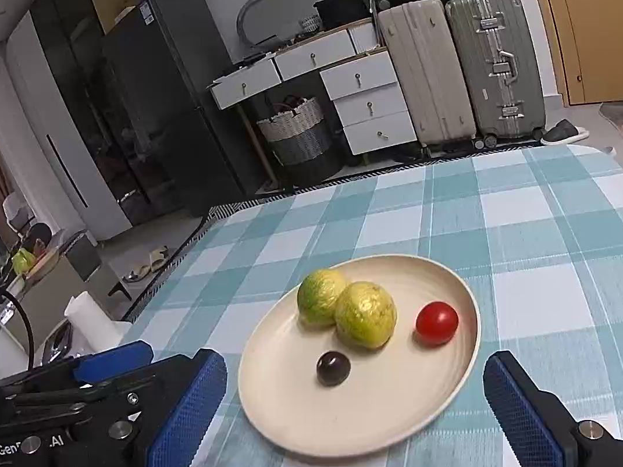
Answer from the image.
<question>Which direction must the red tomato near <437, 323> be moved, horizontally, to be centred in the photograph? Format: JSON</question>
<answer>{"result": "left"}</answer>
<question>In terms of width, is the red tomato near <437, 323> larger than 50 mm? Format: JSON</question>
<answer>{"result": false}</answer>
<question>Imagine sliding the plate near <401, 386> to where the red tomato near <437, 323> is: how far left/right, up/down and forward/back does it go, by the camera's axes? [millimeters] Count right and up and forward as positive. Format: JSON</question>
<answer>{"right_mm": 30, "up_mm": 53, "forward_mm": 7}</answer>
